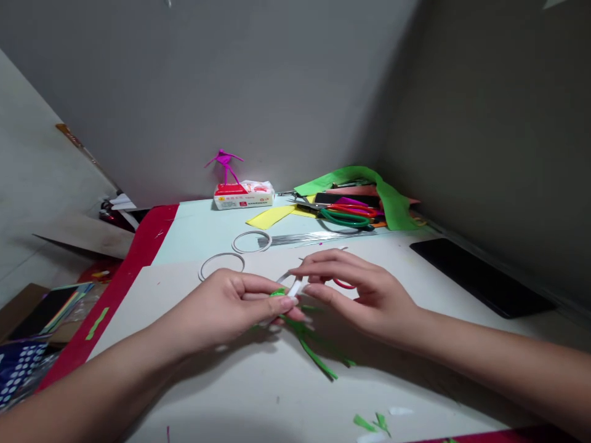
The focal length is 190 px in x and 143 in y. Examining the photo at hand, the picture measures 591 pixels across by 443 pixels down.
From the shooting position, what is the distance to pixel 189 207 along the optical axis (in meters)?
0.53

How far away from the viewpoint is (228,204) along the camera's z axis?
0.52 m

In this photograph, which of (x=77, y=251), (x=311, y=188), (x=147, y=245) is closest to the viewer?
(x=147, y=245)

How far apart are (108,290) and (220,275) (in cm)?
30.9

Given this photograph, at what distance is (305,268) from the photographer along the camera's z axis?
197 mm

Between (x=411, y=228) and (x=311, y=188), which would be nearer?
(x=411, y=228)

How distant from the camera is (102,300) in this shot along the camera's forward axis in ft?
0.91

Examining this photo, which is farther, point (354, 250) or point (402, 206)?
point (402, 206)

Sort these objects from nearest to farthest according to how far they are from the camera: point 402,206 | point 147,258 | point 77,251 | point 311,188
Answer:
point 147,258, point 402,206, point 311,188, point 77,251

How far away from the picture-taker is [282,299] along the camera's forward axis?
17.8 centimetres

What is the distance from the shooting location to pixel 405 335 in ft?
0.57

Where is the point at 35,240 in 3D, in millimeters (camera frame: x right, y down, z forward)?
(-1394, 137, 819)

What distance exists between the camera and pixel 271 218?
487 mm

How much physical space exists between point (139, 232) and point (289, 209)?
1.349 feet

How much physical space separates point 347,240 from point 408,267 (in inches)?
4.44

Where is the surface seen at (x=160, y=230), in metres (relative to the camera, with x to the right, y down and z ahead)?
(-0.346, 0.032, 0.444)

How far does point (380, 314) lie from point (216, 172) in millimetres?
549

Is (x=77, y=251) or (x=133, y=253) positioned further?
(x=77, y=251)

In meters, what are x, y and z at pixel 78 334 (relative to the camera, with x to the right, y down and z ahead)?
(-0.314, 0.219, 0.231)

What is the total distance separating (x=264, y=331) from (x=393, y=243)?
1.003 feet

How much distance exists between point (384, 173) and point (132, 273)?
0.72 m

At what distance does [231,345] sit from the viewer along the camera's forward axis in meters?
0.23

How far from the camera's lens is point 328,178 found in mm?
626
